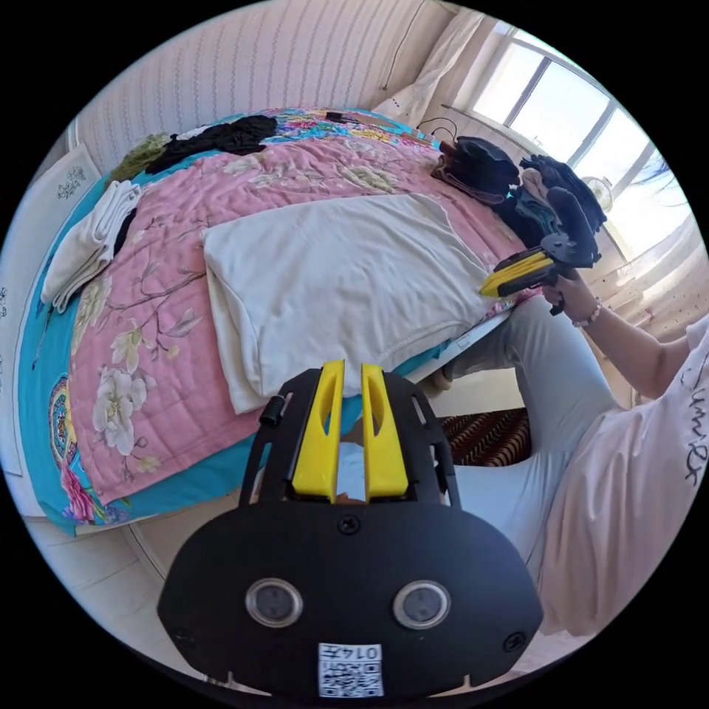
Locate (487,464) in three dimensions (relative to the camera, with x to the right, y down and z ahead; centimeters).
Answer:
(29.6, 23.8, 38.8)

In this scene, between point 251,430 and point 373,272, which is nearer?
point 251,430

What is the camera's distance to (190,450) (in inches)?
8.84

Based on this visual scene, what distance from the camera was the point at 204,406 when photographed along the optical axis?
239 millimetres

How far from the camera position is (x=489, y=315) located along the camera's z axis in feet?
1.537

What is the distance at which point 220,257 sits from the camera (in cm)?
27.7

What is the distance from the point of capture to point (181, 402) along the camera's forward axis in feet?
0.747

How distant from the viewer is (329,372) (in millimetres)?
110

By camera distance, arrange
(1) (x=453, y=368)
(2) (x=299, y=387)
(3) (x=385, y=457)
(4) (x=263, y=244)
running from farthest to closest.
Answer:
1. (1) (x=453, y=368)
2. (4) (x=263, y=244)
3. (2) (x=299, y=387)
4. (3) (x=385, y=457)

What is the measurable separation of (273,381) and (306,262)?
207mm

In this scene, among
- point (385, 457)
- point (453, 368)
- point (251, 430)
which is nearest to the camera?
point (385, 457)

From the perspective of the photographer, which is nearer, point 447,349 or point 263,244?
point 263,244

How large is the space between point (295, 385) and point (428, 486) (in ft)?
0.240

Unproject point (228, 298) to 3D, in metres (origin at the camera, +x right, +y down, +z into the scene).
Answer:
(-0.195, -0.094, 0.270)

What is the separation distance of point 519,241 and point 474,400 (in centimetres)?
85.8

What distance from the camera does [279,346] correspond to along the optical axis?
27.1 cm

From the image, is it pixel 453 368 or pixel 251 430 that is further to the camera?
pixel 453 368

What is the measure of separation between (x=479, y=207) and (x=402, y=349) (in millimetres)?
763

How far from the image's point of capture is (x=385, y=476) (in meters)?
0.063

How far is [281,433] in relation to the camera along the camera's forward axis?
7.6 centimetres

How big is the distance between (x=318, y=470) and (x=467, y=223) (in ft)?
2.427

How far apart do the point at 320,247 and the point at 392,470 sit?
1.235 ft

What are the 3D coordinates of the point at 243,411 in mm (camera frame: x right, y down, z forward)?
(-149, 66, 242)
